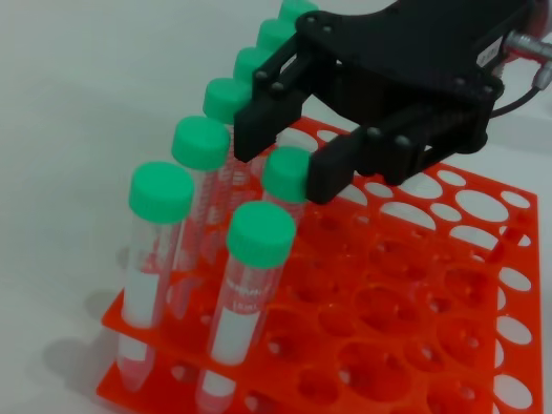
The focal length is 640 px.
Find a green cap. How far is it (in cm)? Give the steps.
Pixel: (261, 233)
Edges: (229, 226), (292, 244)
Size in the image = √((292 - 229)² + (244 - 226)²) = 66 px
Physical size ≈ 2.0 cm
Depth = focal length · physical size / size in the image = 640 · 2.0 / 66 = 19.4 cm
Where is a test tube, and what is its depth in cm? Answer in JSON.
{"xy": [161, 191], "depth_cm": 20.6}
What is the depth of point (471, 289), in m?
0.306
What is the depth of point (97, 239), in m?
0.359
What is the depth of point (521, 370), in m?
0.268
